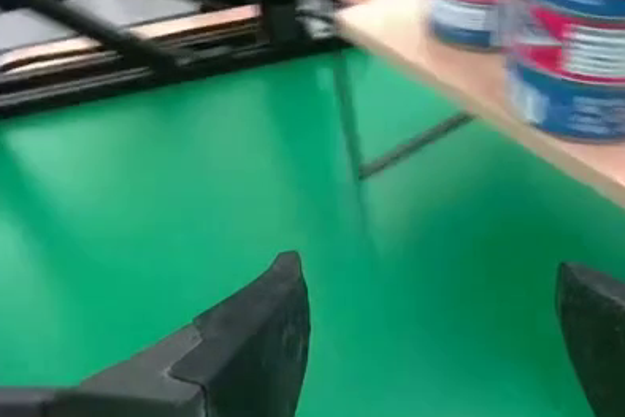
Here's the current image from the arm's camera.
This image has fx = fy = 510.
Which half of the picture would contain the blue-labelled tin seen at x=582, y=111, right or left, after a flip that keeps the top and bottom edges where they are? left
For the longest reach from an image edge to the blue-labelled tin seen at x=582, y=111, should the arm enter from the left or right edge? left
